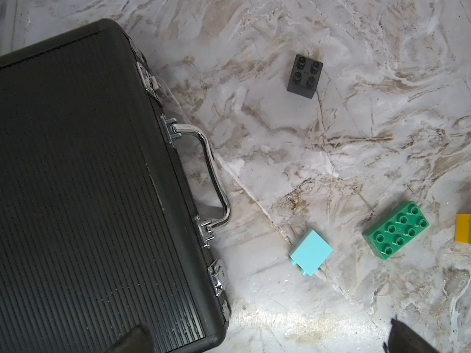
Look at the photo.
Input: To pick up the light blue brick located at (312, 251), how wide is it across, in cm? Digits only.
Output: 3.9
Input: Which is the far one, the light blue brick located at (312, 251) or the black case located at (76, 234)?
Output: light blue brick
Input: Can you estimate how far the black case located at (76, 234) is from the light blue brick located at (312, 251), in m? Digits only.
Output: 0.227
